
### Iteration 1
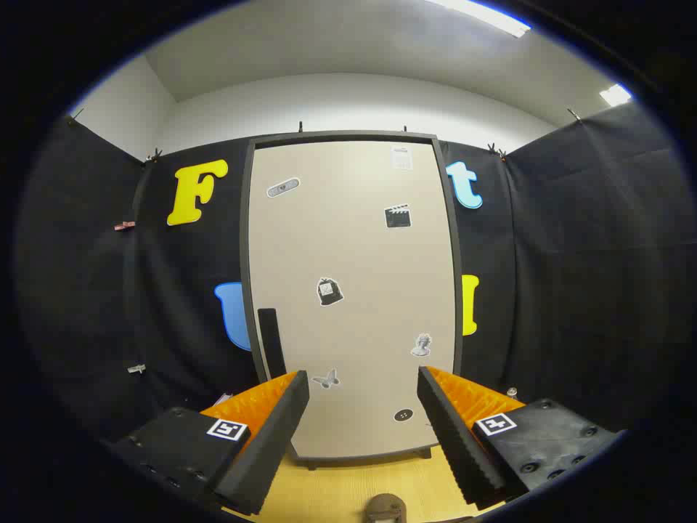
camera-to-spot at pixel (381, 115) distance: 107.3 cm

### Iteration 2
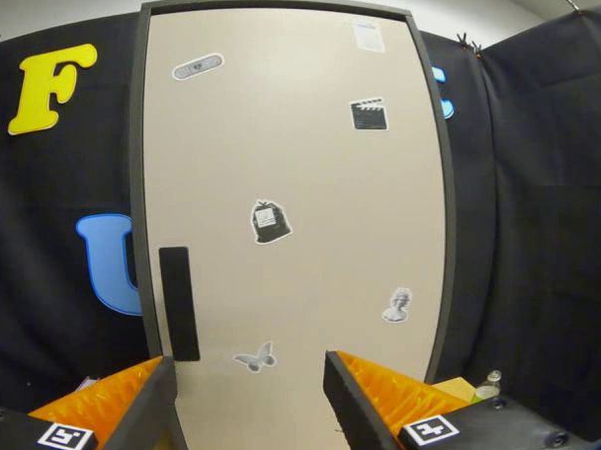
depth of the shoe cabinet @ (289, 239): 34.5 cm
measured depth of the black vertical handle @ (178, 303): 32.2 cm
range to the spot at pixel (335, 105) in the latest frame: 34.8 cm

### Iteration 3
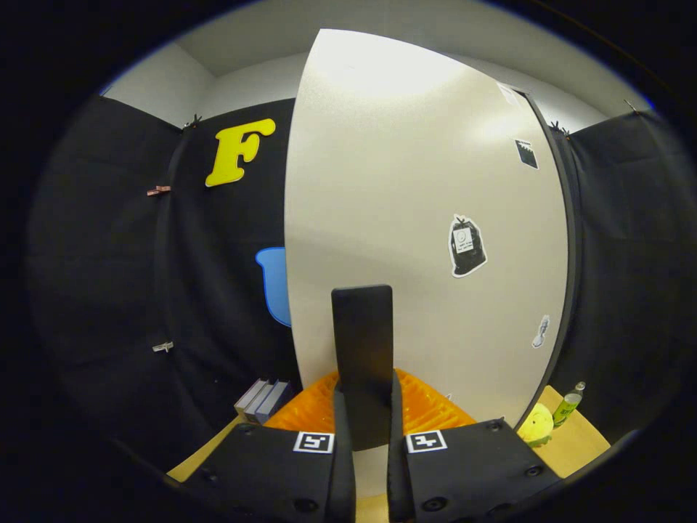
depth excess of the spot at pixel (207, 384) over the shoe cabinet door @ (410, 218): 55.7 cm
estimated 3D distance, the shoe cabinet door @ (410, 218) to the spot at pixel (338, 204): 5.1 cm
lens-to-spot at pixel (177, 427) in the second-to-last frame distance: 33.3 cm
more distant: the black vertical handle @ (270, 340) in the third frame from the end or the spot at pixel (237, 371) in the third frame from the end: The spot at pixel (237, 371) in the third frame from the end
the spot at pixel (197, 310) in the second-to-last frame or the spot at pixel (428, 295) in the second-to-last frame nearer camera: The spot at pixel (197, 310) in the second-to-last frame
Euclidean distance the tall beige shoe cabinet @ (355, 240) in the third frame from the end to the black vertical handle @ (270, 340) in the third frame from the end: 23.7 cm
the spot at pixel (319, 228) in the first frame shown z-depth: 38.6 cm
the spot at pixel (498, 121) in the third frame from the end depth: 115.2 cm
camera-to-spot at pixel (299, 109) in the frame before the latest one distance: 34.0 cm
